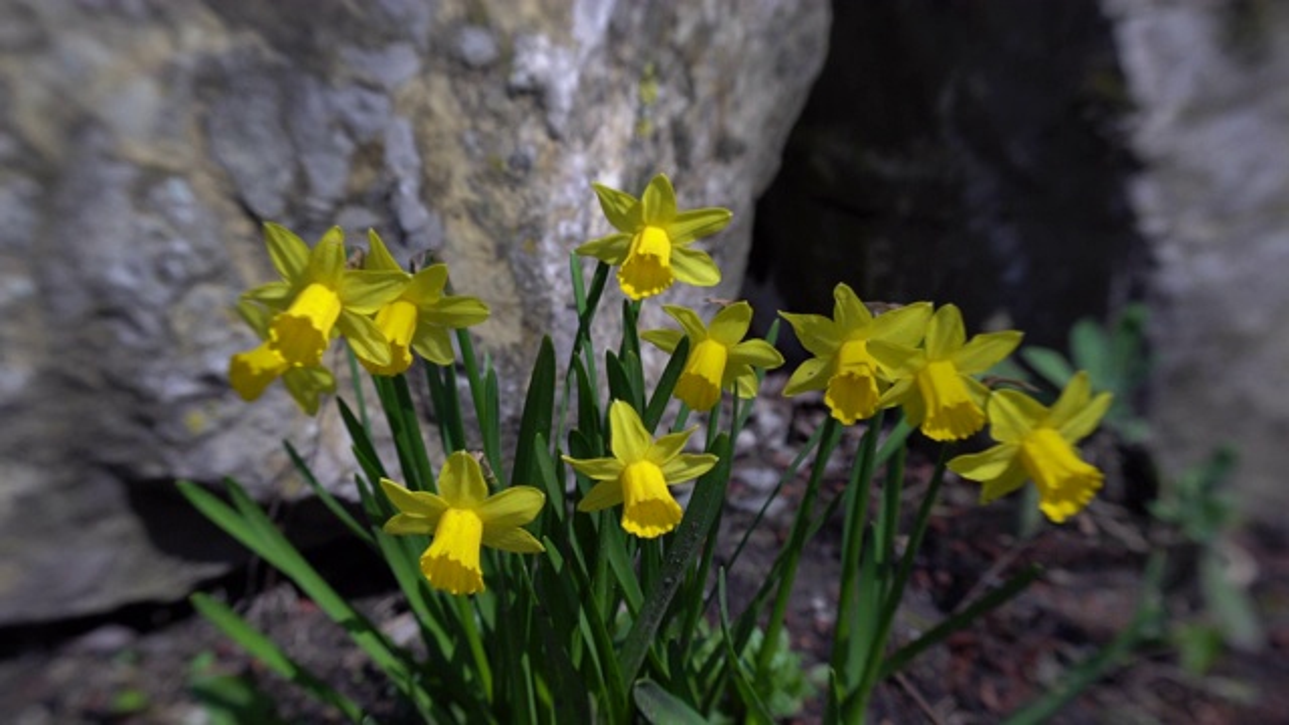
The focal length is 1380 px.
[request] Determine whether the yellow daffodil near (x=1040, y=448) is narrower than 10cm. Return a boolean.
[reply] True
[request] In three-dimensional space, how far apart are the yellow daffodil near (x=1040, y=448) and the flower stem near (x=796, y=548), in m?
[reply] Approximately 0.105m.
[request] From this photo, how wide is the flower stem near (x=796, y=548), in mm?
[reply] Approximately 6mm.
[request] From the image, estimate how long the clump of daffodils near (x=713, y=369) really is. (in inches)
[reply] Approximately 11.5in.
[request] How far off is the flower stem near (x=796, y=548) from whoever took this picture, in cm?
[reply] Approximately 52.7cm.
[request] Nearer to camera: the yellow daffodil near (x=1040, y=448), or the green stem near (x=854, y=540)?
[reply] The yellow daffodil.
